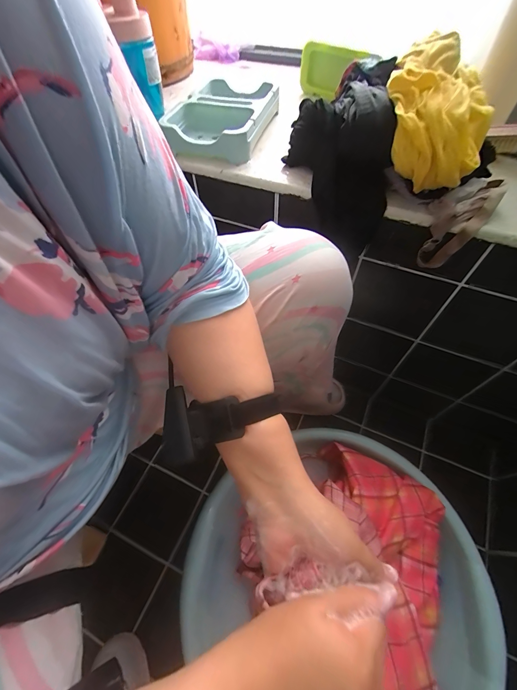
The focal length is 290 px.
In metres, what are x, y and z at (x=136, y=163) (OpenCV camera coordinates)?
(-0.073, -0.108, 0.172)

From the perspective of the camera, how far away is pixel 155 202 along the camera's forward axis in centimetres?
19.4

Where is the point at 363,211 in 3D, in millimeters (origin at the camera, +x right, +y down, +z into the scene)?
(143, -182, 396)

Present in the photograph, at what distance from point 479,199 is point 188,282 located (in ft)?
1.202

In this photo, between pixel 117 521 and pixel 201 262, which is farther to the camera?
pixel 117 521

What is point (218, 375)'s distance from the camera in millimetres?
254

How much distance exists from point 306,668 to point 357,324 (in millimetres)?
501

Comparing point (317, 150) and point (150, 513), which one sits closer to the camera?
point (317, 150)

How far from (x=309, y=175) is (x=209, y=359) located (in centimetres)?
32.2

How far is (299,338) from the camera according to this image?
0.351 m

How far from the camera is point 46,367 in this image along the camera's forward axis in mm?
167

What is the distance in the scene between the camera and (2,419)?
15.7 cm

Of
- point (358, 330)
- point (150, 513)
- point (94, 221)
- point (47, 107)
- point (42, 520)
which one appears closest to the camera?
point (47, 107)

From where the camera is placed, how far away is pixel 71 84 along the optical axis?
0.129 m

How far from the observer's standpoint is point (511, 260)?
0.368 m

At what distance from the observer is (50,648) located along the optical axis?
253mm

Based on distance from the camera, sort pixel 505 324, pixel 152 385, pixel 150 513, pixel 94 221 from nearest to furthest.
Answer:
pixel 94 221, pixel 152 385, pixel 505 324, pixel 150 513

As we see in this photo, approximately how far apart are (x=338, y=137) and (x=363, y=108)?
37 mm

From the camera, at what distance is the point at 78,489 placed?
0.872ft

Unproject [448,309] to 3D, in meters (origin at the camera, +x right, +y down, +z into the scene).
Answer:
(0.310, -0.057, 0.475)

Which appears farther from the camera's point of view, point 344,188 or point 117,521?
point 117,521

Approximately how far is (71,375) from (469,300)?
0.522 metres

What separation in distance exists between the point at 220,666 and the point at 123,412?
0.215 meters
